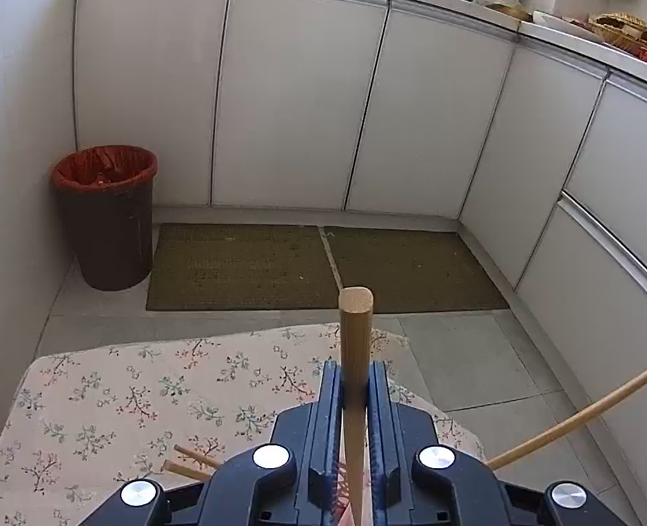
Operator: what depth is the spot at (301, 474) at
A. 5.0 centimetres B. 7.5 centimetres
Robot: B
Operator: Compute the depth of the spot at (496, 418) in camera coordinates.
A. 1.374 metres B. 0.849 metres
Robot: B
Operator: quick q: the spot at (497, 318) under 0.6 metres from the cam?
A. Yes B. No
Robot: B
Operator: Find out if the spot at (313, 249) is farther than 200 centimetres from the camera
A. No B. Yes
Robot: A
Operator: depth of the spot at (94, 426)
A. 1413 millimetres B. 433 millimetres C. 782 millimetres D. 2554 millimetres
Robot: B
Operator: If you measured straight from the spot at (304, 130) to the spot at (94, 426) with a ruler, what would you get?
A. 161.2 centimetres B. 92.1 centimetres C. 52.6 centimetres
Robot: B
